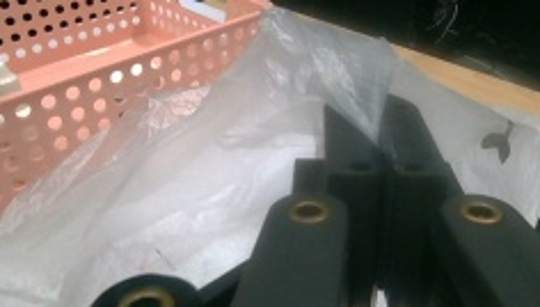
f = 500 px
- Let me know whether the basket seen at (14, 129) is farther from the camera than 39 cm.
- No
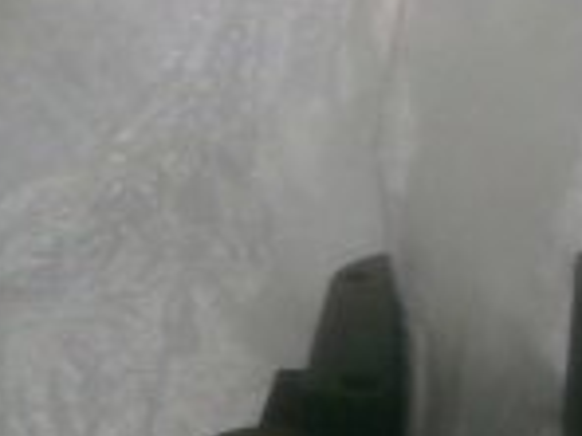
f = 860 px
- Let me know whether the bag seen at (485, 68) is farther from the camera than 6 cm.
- Yes
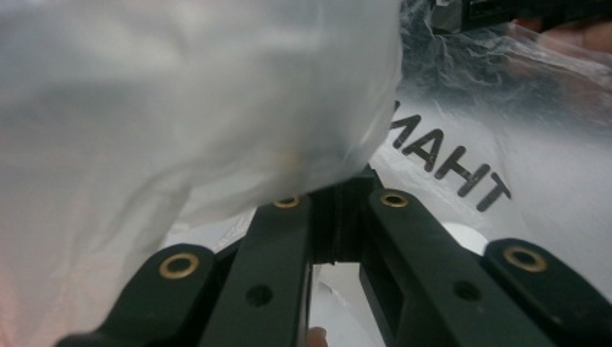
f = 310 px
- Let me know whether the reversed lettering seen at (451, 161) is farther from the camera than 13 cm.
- Yes
